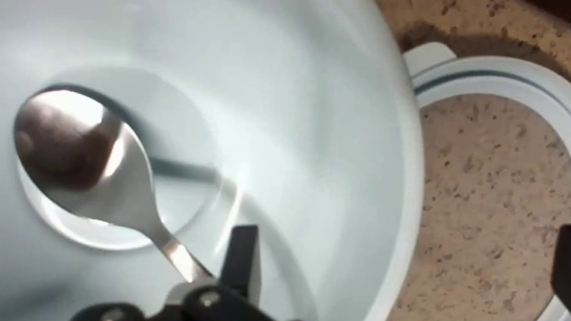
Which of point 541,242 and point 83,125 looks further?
point 541,242

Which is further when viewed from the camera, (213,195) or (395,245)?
(213,195)

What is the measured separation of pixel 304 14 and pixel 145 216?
0.307 ft

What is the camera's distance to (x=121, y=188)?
0.672 feet

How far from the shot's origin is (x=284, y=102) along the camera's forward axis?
205 millimetres

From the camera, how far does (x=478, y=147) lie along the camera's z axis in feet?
0.912

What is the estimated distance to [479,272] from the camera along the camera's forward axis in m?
0.291

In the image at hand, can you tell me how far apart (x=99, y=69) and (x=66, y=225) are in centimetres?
6.2

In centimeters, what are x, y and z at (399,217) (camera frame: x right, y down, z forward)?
(3.8, 1.9, 18.0)

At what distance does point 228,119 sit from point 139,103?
35mm

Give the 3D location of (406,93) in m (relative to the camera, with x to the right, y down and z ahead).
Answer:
(0.038, -0.021, 0.171)

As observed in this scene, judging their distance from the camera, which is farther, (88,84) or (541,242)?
(541,242)

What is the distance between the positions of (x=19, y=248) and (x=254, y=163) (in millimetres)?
94

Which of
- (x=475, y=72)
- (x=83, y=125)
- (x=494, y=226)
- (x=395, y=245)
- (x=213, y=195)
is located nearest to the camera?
(x=395, y=245)

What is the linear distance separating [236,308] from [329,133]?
0.097 meters

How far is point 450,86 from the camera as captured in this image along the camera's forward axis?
261mm

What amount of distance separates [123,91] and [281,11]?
0.249 feet

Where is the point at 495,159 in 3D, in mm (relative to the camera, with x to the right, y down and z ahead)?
(110, -1, 282)

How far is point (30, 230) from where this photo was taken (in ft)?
0.694

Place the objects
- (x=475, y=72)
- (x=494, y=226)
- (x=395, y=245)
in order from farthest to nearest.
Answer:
(x=494, y=226), (x=475, y=72), (x=395, y=245)

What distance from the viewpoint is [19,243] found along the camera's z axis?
20.8cm

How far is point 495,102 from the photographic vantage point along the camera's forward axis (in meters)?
0.277

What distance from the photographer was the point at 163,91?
0.221 meters
